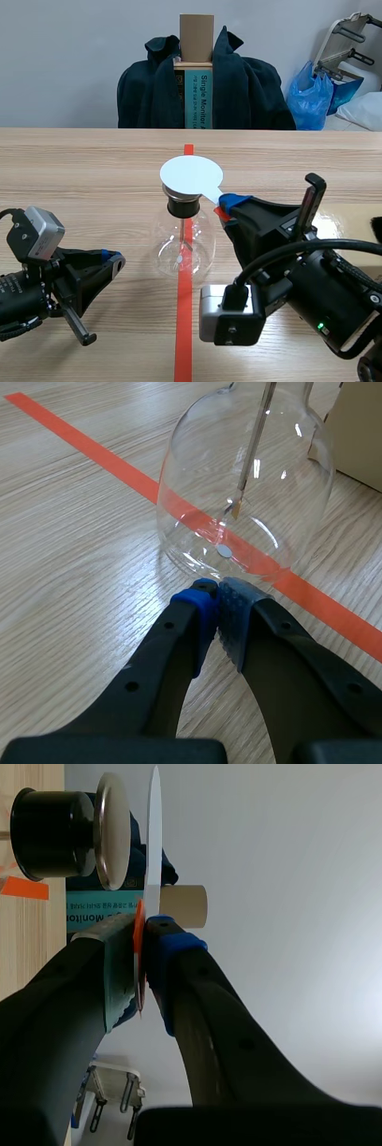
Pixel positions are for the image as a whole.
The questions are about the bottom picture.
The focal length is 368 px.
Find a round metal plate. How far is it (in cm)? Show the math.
Pixel: (108, 832)
Opposite edges: (112, 774), (112, 889)
Size in pixels = 889 − 774 = 115 px
True size ≈ 4.7 cm
Distance = focal length × true size / size in pixels = 368 × 4.7 / 115 = 15.0 cm
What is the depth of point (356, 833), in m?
1.07
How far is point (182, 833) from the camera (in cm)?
109.5
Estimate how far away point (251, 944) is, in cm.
139.3
